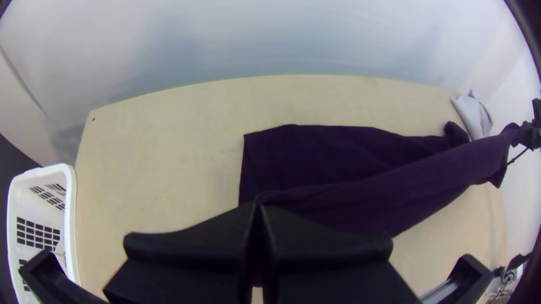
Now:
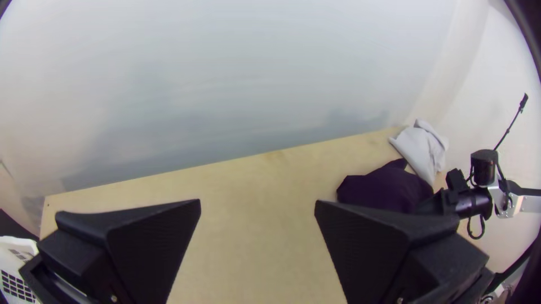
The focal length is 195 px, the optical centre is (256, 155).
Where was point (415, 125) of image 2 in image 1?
[470, 94]
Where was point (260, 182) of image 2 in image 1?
[362, 99]
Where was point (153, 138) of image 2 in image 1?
[238, 47]
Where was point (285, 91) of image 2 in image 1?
[372, 28]
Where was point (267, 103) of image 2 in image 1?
[356, 35]
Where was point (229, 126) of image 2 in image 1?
[318, 49]
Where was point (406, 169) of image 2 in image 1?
[463, 128]
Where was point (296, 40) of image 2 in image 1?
out of view
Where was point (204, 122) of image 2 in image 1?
[296, 39]
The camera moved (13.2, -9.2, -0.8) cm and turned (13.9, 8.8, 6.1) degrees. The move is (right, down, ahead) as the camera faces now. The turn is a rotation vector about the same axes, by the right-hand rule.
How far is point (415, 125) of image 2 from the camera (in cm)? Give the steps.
Same point in image 1: (470, 94)
Lens distortion: too large to triangulate
Depth ≈ 52.2 cm
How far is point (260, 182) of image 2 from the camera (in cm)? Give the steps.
Same point in image 1: (362, 99)
Lens distortion: too large to triangulate
Depth ≈ 37.0 cm
